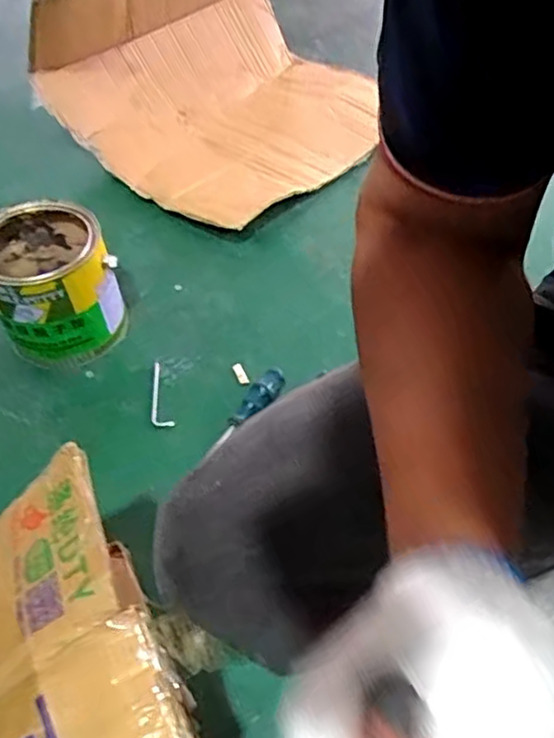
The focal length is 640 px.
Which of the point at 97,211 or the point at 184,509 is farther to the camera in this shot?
the point at 97,211

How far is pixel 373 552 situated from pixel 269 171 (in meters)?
0.874

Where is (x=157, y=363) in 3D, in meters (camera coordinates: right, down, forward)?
(-0.158, -0.006, 0.881)

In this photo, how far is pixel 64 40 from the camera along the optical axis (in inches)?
41.81

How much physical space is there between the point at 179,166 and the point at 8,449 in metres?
0.623

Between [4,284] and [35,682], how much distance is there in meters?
0.477

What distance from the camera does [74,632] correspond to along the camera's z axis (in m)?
0.465

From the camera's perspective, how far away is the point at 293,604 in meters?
0.423

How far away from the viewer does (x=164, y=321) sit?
0.936 metres

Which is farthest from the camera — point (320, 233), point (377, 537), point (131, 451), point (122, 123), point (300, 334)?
point (122, 123)

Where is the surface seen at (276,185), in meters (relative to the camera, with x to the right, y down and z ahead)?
(0.001, -0.309, 1.111)

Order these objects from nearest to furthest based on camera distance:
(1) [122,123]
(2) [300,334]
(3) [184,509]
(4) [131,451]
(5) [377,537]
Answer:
1. (5) [377,537]
2. (3) [184,509]
3. (4) [131,451]
4. (2) [300,334]
5. (1) [122,123]

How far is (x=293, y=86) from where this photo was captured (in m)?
1.330

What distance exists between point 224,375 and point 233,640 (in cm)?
46.1

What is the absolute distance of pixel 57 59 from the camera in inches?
43.26

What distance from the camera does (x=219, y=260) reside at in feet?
3.265

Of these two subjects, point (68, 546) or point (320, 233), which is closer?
point (68, 546)

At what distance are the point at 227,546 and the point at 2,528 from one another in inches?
9.50

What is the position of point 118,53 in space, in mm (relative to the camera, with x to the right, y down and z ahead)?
(-269, -539, 1162)

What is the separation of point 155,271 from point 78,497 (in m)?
0.550

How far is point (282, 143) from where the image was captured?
3.896 ft

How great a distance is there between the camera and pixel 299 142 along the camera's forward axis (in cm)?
119.2

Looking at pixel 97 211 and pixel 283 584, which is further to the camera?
pixel 97 211
